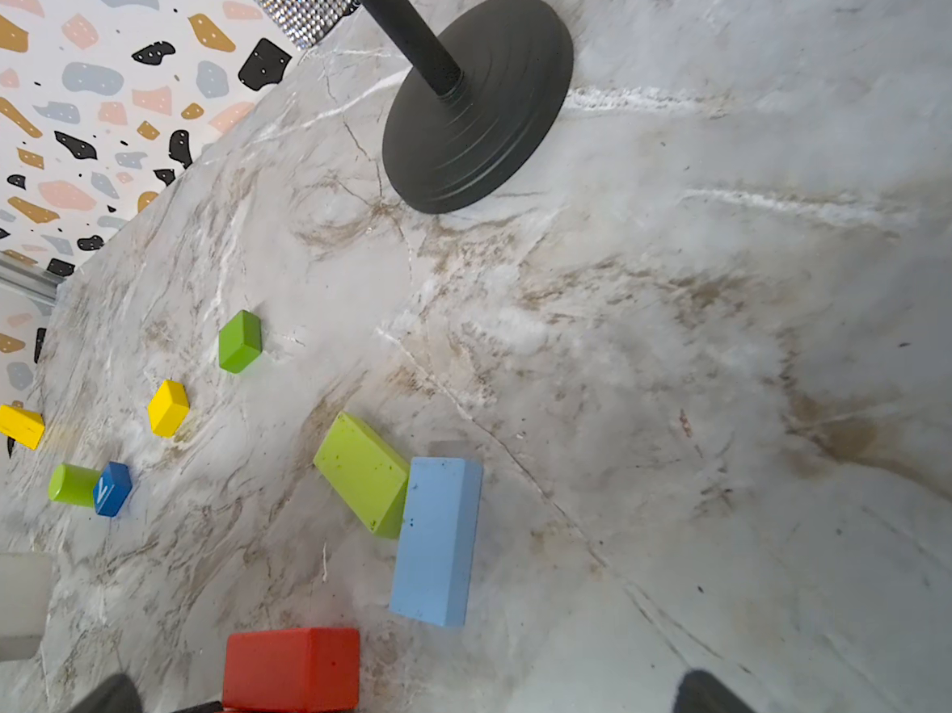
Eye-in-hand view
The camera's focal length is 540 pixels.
### Which vertical line of a 3x3 composition grid lies farther from the green brick at (240,346): left or right?
Right

### Which of the green brick at (240,346) or the light blue brick at (434,562) could a straight wire from the camera reach using the shorter length?
The light blue brick

### When swapping the light blue brick at (434,562) and the green brick at (240,346), which object travels toward the right of the frame: the light blue brick at (434,562) or the green brick at (240,346)?
The green brick

